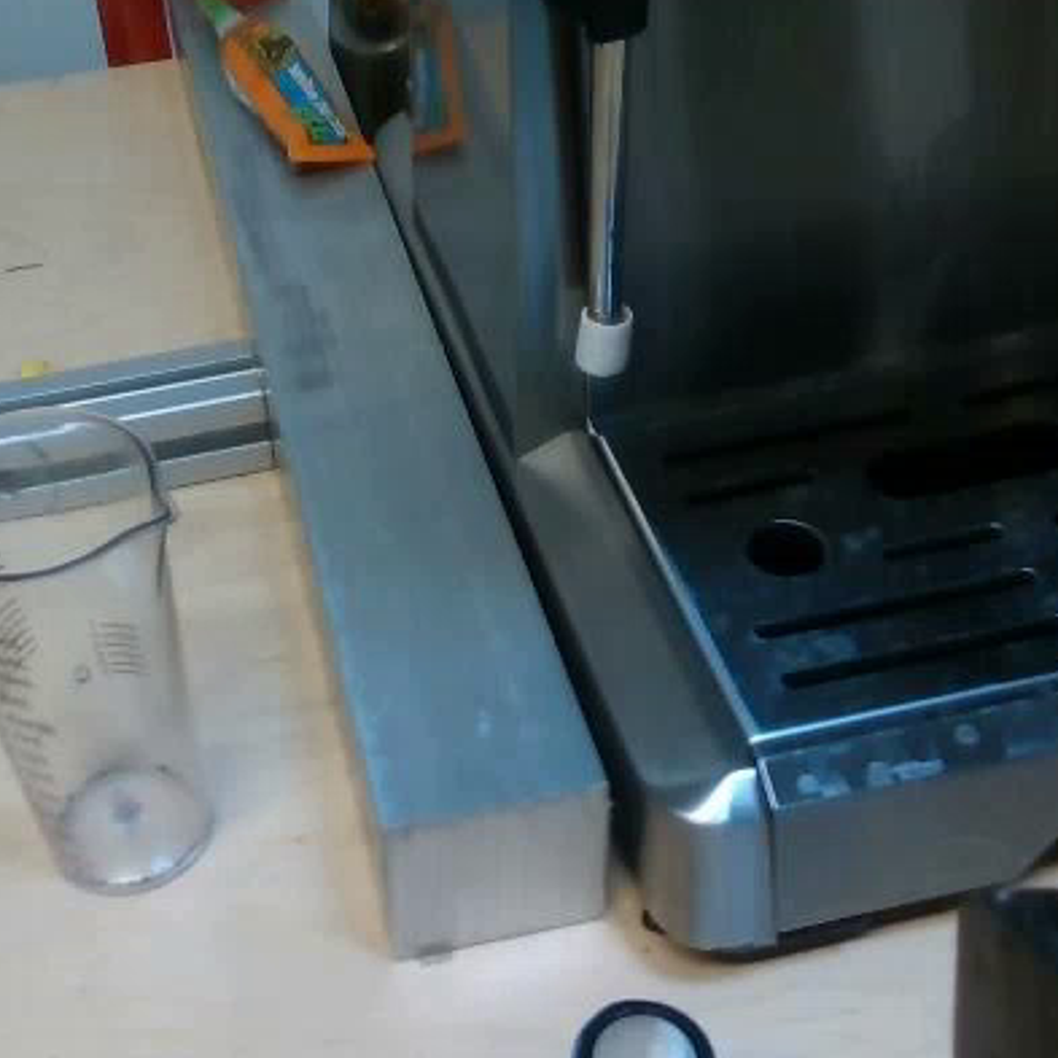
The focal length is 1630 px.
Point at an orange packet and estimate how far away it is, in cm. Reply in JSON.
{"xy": [267, 71], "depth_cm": 54.5}
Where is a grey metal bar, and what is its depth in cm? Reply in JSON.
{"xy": [477, 763], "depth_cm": 35.5}
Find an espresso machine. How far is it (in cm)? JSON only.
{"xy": [825, 286], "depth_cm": 40.9}
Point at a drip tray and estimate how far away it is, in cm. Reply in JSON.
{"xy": [973, 534], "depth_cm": 38.4}
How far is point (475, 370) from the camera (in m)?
0.45
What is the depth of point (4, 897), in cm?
40.2
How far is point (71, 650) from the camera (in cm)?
32.8
